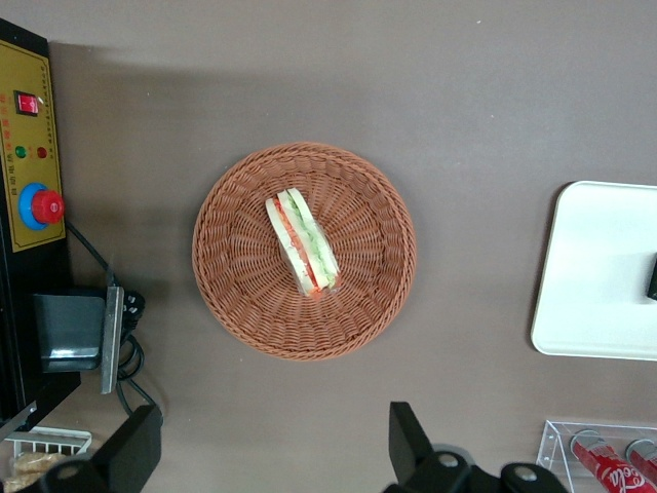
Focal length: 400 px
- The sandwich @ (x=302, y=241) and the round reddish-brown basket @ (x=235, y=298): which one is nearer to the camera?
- The sandwich
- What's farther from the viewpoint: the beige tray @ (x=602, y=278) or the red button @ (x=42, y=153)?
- The beige tray
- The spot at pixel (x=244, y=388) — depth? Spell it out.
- Six hundred twenty-one millimetres
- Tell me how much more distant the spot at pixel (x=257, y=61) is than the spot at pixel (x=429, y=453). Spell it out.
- Four hundred five millimetres
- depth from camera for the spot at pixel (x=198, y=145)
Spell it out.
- Five hundred thirty-nine millimetres
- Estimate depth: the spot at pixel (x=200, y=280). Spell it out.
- Five hundred twenty-five millimetres
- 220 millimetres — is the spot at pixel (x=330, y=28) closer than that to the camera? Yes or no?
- No
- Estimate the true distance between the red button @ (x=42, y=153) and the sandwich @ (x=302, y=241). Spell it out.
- Three hundred forty-eight millimetres
